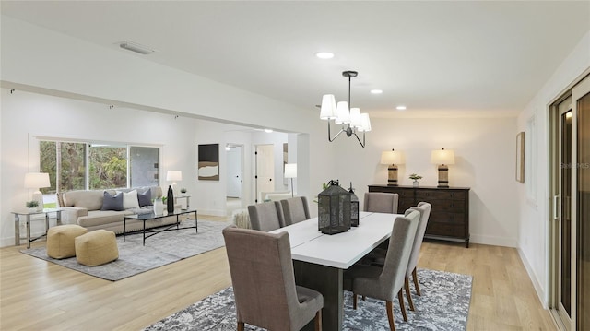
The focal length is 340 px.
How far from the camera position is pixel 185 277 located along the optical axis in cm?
403

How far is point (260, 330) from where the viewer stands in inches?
110

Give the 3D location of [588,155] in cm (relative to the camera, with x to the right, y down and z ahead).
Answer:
(194, -7, 223)

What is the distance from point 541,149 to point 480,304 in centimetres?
168

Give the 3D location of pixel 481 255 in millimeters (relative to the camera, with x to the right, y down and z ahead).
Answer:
(2812, 1361, 5094)

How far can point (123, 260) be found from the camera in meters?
4.68

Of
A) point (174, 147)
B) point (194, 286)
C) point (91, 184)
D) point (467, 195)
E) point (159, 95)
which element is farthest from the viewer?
point (174, 147)

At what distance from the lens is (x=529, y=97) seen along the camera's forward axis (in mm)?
4191

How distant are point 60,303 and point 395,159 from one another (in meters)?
5.28

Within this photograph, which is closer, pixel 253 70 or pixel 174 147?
pixel 253 70

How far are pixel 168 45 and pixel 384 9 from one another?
5.44ft

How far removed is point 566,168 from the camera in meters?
2.87

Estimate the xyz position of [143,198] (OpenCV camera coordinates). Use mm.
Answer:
(-3248, 711, 7242)

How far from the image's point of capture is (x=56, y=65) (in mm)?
2467

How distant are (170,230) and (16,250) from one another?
2.31m

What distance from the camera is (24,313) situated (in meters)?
3.04

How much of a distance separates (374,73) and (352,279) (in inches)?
76.9

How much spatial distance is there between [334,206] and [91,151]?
624 cm

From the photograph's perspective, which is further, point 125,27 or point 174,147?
point 174,147

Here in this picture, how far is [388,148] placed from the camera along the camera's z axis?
6.54 m

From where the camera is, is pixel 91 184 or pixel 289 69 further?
pixel 91 184

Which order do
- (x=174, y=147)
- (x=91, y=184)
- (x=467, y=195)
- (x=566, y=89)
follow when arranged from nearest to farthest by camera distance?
(x=566, y=89), (x=467, y=195), (x=91, y=184), (x=174, y=147)

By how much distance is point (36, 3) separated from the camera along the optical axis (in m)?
1.96
